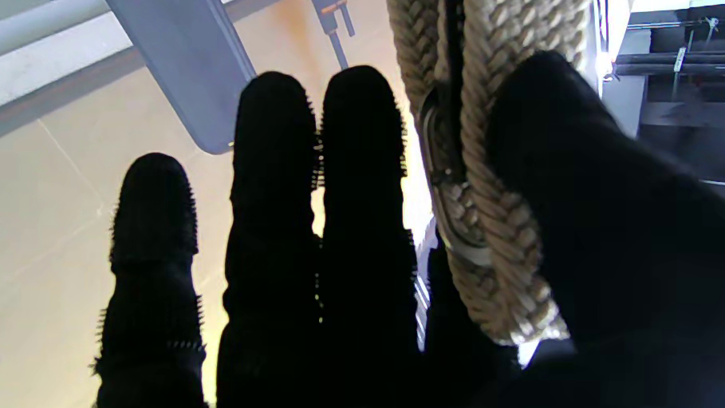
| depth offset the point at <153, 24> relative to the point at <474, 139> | 23.0cm |
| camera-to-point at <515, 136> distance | 8.1cm |
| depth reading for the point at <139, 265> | 10.4cm |
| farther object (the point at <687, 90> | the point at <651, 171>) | The point at <687, 90> |
